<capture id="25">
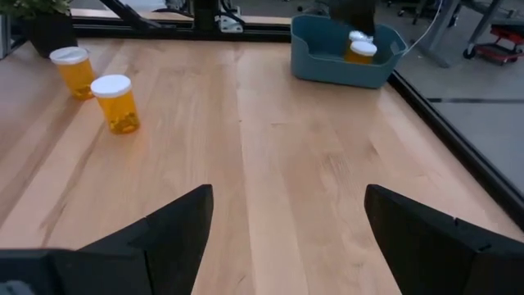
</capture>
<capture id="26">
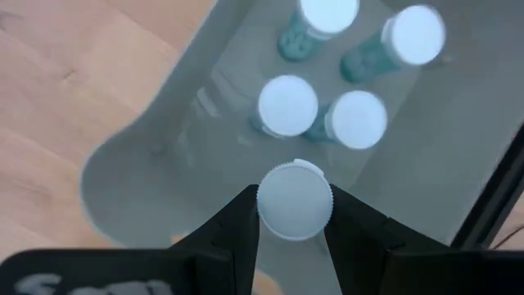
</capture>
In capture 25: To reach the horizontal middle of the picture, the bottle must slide left.
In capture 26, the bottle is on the right.
